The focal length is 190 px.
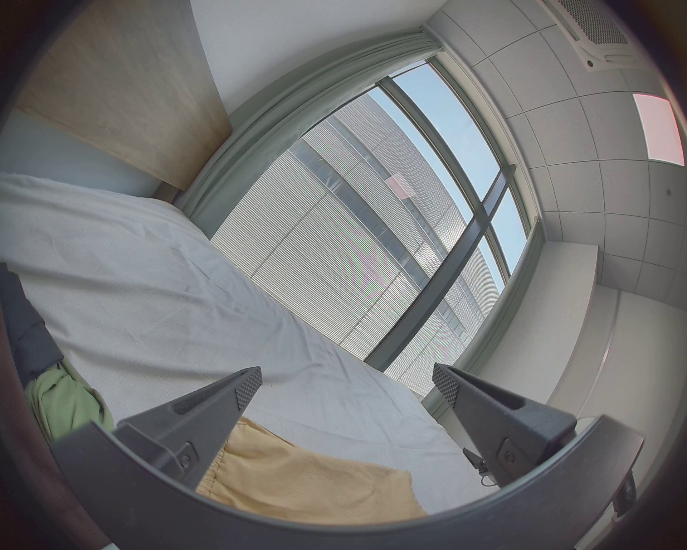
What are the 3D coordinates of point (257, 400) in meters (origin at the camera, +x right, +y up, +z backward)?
(-0.152, -0.224, -0.275)

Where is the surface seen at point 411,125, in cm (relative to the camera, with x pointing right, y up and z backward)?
(55.1, 120.7, -118.5)

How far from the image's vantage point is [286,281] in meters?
1.067

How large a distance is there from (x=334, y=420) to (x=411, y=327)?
104.7 centimetres

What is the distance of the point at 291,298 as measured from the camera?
1092mm

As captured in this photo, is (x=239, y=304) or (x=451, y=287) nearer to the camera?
(x=239, y=304)

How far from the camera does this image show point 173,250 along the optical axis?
0.428m

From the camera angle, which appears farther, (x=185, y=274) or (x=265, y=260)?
(x=265, y=260)

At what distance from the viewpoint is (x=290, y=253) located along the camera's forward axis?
104.9cm

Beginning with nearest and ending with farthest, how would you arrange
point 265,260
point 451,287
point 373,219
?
point 265,260
point 373,219
point 451,287

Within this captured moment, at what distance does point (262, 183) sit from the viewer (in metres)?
0.926

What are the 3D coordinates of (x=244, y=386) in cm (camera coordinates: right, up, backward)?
(-4.4, -5.0, -7.0)

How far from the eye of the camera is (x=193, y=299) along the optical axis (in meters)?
0.361

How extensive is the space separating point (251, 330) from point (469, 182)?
1904 millimetres

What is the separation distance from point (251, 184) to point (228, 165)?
147 millimetres

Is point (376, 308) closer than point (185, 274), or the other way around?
point (185, 274)

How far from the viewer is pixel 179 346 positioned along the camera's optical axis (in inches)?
9.04

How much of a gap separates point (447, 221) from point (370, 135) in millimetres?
914

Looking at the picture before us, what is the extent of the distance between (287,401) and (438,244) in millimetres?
1500

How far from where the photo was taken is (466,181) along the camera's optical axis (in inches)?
51.99

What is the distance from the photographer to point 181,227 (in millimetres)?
582

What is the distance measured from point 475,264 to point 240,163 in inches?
75.38

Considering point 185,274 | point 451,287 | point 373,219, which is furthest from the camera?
point 451,287
